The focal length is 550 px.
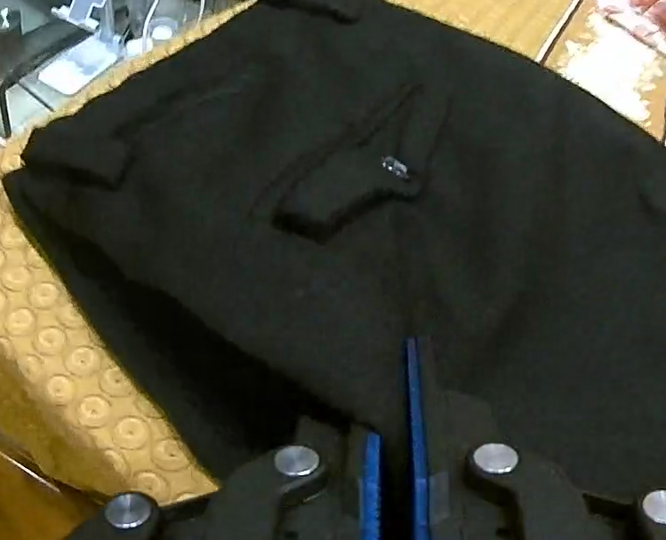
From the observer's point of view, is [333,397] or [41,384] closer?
[333,397]

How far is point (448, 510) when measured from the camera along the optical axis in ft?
0.226

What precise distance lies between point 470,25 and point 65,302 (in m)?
0.282

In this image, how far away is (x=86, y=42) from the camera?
0.617 m

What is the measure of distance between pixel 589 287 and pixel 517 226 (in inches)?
1.30

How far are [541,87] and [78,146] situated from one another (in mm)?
199

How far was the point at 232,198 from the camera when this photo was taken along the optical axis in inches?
6.10

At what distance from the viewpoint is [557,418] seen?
141mm

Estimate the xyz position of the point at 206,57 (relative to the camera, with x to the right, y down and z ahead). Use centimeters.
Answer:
(-5.2, -8.4, 20.4)

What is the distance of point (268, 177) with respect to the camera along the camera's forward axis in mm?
164

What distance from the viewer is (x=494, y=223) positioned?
17.4cm

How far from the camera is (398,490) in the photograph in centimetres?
9.2

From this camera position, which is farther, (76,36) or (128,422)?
(76,36)

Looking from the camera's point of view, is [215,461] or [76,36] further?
[76,36]

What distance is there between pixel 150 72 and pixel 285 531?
0.175 meters

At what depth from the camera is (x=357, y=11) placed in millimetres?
236

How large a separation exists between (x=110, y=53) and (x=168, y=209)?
56.9 centimetres

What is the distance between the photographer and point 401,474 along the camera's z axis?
0.092 meters

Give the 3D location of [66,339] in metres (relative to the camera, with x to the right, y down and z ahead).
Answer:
(-0.082, 0.022, 0.153)

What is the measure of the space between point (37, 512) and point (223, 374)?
1.304ft

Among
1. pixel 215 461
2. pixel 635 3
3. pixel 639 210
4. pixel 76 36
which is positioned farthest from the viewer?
pixel 76 36

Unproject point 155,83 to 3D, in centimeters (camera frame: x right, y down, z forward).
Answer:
(-6.6, -6.6, 18.4)

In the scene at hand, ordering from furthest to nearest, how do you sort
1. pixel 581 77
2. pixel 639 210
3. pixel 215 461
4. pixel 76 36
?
pixel 76 36
pixel 581 77
pixel 639 210
pixel 215 461
